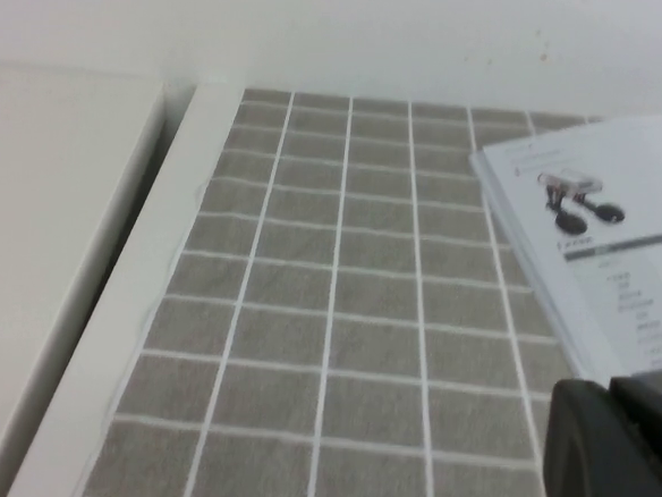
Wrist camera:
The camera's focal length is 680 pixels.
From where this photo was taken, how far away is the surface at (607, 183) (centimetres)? 47.7
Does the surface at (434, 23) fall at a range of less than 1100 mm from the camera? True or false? True.
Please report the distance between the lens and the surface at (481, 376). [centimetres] 33.2
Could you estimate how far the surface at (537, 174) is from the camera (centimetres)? 47.7
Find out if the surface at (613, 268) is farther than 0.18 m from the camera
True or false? True.
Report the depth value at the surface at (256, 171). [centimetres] 45.8
